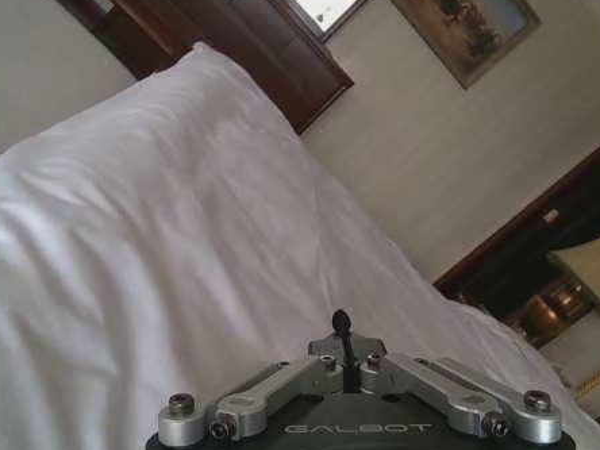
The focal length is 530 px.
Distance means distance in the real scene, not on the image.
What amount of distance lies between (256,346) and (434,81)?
3.264m

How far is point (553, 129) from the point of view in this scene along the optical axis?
3541 millimetres

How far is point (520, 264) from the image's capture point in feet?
12.260

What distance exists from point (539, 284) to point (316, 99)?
1.963 m

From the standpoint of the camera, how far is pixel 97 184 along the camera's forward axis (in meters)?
0.425

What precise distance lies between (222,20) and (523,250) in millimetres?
2515

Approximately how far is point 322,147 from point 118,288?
3.232 metres

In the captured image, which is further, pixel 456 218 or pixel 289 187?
pixel 456 218

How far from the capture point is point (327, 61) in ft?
9.432

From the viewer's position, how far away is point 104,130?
0.592m

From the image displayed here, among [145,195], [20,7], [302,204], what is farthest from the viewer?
[20,7]

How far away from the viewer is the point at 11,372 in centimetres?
23.2

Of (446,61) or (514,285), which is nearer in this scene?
(446,61)

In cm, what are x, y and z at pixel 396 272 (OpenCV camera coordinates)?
(20.9, 10.2, 114.8)

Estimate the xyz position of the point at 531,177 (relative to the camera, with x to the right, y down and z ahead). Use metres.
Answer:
(1.610, -0.328, 3.655)

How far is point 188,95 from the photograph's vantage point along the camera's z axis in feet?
2.992

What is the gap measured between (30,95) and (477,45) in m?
3.060

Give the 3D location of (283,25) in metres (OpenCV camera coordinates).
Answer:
(-0.087, -1.047, 2.793)

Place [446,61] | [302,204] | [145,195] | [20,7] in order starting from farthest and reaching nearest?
1. [446,61]
2. [20,7]
3. [302,204]
4. [145,195]

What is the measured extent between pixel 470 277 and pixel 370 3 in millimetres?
1975

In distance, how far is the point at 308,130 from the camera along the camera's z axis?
347.1cm

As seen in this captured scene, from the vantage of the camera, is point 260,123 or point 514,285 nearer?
point 260,123

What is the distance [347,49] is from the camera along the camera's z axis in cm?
330.5
